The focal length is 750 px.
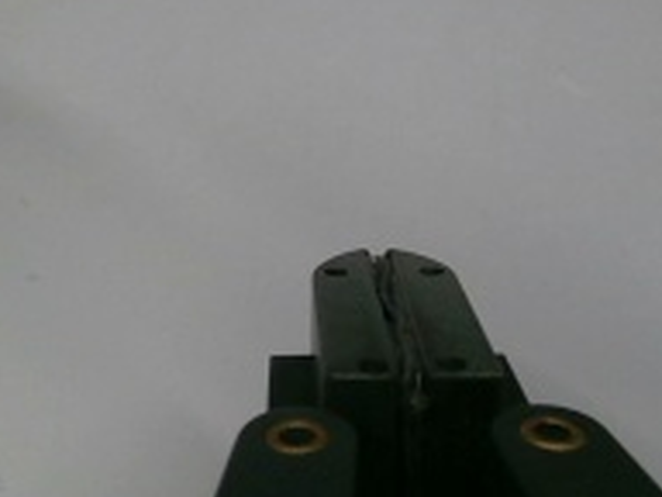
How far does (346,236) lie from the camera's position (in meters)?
0.172

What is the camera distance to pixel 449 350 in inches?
3.24

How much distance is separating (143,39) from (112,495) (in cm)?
11.8

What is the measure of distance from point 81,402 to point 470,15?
0.459ft

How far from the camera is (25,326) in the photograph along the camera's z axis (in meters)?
0.161

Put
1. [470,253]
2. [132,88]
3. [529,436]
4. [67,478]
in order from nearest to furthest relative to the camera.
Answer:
1. [529,436]
2. [67,478]
3. [470,253]
4. [132,88]

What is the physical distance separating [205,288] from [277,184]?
31mm

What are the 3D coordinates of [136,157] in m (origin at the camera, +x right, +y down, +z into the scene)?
(-0.048, -0.022, 0.182)

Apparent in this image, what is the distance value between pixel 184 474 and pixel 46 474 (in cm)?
2.7

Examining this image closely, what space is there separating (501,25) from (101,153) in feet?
0.361

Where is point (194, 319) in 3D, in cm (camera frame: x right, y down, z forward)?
(-3.0, 1.5, 16.2)

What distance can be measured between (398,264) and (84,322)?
0.083 meters

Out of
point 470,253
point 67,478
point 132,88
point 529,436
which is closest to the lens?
point 529,436

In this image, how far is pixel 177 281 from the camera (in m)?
0.166

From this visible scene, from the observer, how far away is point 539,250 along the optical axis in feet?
0.562

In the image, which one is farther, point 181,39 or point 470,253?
point 181,39

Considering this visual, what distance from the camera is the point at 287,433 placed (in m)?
0.073

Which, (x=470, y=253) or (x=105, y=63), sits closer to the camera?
(x=470, y=253)

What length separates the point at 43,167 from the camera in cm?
18.0

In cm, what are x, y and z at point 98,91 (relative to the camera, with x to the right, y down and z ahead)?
(-6.0, -4.0, 19.1)

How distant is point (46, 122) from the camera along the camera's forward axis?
186mm

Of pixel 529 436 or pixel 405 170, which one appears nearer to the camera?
pixel 529 436

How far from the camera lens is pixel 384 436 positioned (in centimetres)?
7.8
